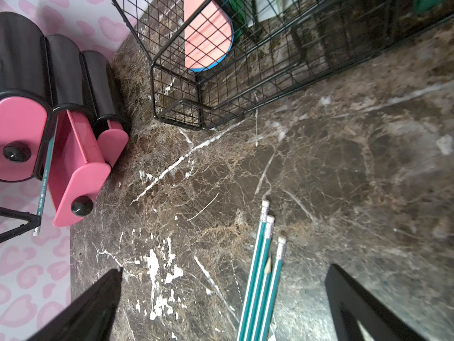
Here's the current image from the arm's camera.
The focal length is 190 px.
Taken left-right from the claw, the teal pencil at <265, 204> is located 4.6 cm to the right.
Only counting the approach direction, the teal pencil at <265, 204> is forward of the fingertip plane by 9.3 cm.
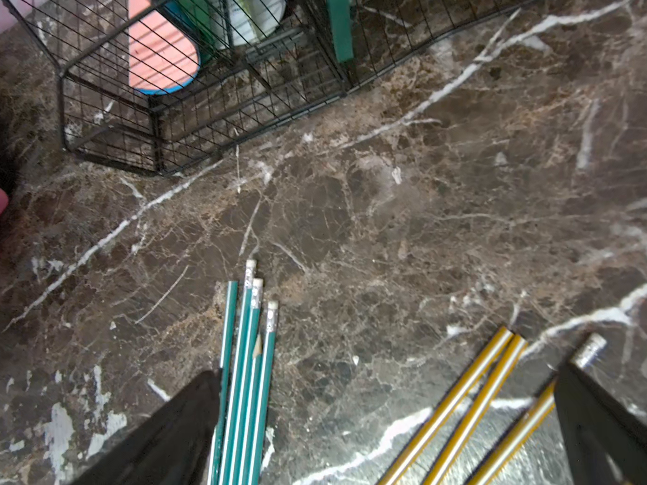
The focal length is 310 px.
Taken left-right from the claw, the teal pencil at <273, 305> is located 7.6 cm to the left.
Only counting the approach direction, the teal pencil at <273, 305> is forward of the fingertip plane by 11.2 cm.
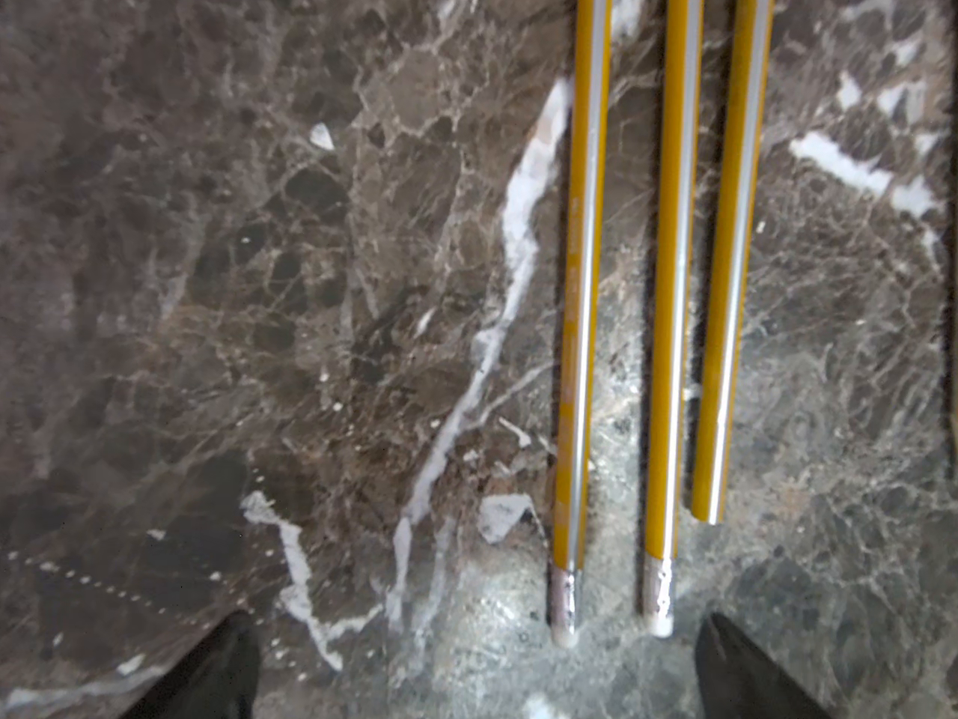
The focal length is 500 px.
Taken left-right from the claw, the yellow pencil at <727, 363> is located 5.9 cm to the right.
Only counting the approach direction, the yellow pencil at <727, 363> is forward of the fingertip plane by 4.2 cm.
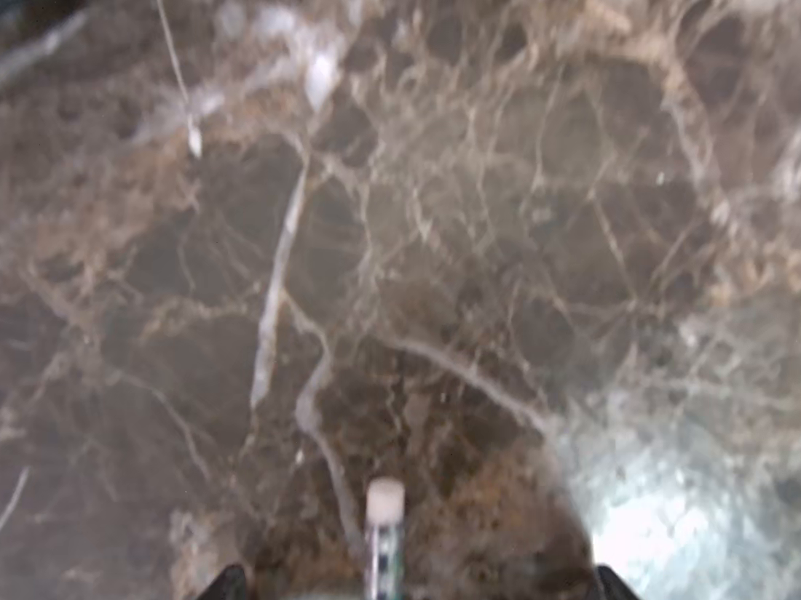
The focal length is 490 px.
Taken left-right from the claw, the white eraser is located 0.5 cm to the left.
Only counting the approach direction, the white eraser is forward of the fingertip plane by 0.8 cm.
